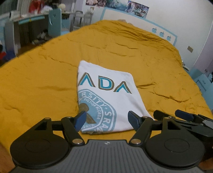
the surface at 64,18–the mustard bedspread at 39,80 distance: 76 inches.
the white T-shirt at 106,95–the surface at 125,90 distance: 3 inches.
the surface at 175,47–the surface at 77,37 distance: 75 inches.
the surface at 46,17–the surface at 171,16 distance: 101 inches.
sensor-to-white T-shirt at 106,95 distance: 14 inches.
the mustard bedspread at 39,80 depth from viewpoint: 12 inches.
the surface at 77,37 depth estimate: 32 inches.
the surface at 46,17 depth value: 56 inches.
